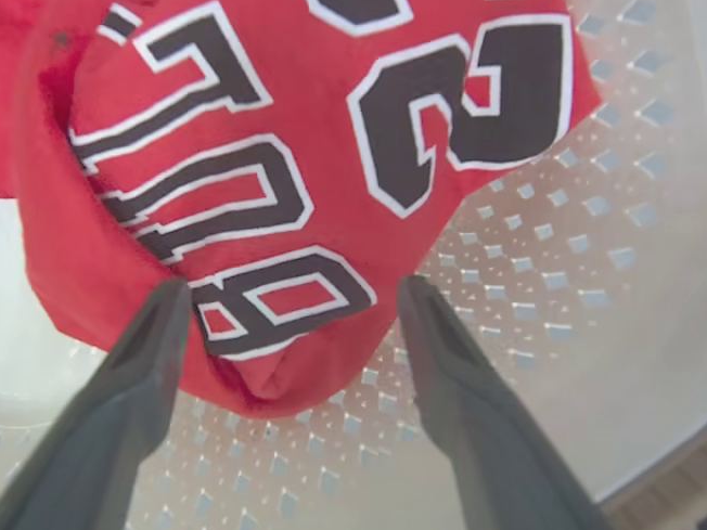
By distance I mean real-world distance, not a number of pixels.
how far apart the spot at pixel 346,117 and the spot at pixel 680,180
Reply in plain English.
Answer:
The distance is about 3.4 inches.
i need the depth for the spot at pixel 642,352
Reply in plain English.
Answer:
About 5.3 inches.
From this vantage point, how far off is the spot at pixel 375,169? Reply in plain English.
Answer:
Roughly 5.3 inches.
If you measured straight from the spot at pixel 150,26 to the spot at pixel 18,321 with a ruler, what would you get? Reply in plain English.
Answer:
Roughly 6.2 inches in a straight line.
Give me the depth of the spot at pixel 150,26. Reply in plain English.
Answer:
4.6 inches, roughly.
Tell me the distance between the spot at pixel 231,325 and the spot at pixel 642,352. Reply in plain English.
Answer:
Best guess: 4.1 inches.
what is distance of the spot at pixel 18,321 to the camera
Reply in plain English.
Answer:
The spot at pixel 18,321 sits about 8.4 inches away.
